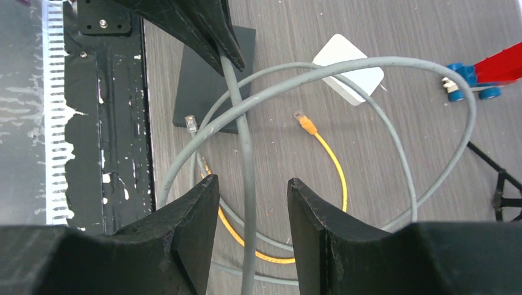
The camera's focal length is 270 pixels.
the white switch located at (340, 51) horizontal offset from tool tip: 13.3 cm to the right.
TCP approach offset of the white switch located at (340, 51): 30.3 cm.
